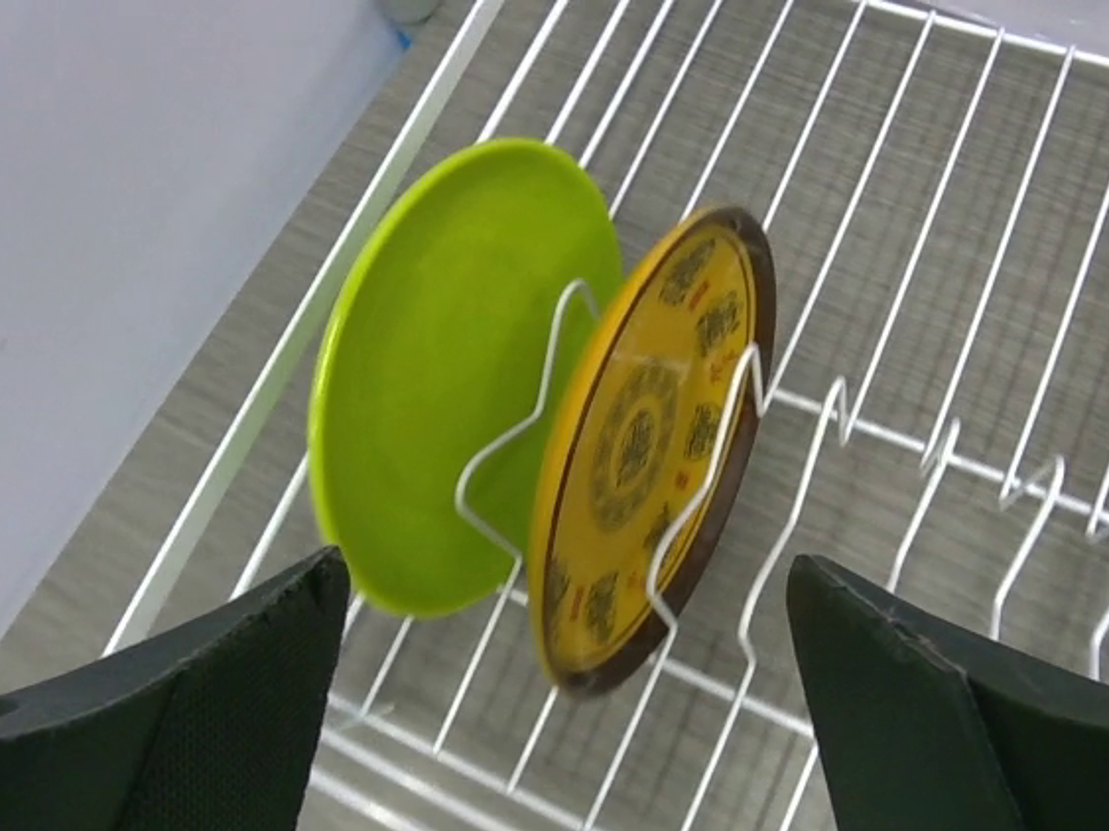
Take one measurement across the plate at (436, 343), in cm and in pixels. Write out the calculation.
True size ≈ 13.2 cm
Edge pixels: (362, 593), (535, 143)
Apparent size = √((535 - 362)² + (593 - 143)²) = 482 px
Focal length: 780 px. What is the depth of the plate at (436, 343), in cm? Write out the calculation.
Depth = focal length × true size / apparent size = 780 × 13.2 / 482 = 21.4 cm
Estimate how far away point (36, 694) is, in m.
0.08
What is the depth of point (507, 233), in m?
0.22
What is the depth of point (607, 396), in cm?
20.5
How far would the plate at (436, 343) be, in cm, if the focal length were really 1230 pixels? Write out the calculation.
Depth = focal length × true size / apparent size = 1230 × 13.2 / 482 = 33.7 cm
